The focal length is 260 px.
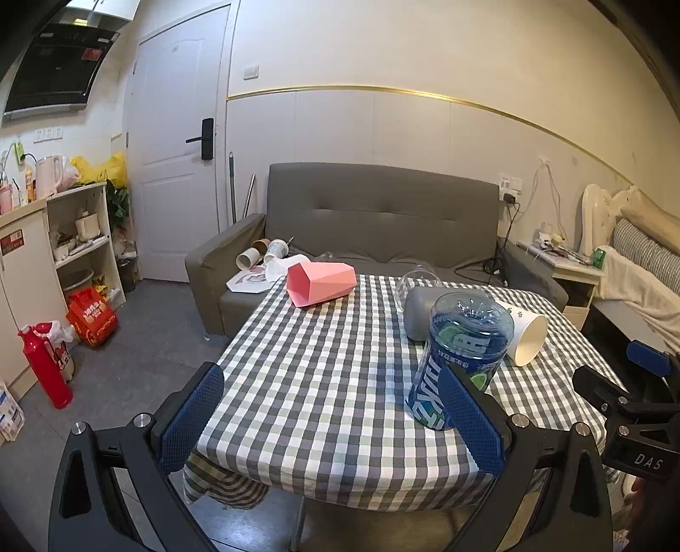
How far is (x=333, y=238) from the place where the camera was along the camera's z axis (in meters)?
1.194

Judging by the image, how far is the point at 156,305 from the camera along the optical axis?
133.3cm

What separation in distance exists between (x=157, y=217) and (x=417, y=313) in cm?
177.3

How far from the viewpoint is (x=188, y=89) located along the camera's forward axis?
1041 mm

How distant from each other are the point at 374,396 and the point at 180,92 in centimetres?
181.8

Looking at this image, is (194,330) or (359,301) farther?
(194,330)

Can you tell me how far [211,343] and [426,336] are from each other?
1026 millimetres

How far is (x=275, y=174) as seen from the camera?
1162 mm

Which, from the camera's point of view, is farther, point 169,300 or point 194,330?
point 169,300

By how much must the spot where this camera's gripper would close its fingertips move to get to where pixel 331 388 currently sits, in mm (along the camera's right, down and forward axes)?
(1, 61, 113)

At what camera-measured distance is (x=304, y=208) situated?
118.1 cm

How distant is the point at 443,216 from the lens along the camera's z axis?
1.102 meters

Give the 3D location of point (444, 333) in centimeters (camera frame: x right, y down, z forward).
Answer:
(8.1, 3.0, 17.1)

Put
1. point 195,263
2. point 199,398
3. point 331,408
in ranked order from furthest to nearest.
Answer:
point 195,263 → point 331,408 → point 199,398

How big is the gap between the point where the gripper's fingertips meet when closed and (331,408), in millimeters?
116

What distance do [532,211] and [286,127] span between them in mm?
1419

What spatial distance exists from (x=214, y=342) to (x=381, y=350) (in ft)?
3.244

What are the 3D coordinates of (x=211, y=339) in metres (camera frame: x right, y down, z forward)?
(-0.545, 0.223, 1.100)

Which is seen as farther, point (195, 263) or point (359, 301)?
point (195, 263)

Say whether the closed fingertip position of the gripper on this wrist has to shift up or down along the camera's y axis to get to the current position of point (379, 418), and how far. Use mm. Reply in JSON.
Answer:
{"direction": "down", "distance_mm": 79}

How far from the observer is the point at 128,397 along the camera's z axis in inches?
28.23

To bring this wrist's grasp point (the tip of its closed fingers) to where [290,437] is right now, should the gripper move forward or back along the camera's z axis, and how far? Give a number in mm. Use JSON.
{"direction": "forward", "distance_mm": 59}

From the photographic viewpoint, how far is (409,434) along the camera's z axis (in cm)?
19.4

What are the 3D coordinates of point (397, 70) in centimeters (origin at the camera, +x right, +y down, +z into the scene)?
(33.4, -110.1, 92.5)

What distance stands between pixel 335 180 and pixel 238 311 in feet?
2.388

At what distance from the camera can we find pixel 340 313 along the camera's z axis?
0.376m

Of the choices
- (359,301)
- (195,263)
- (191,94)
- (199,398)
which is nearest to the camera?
(199,398)
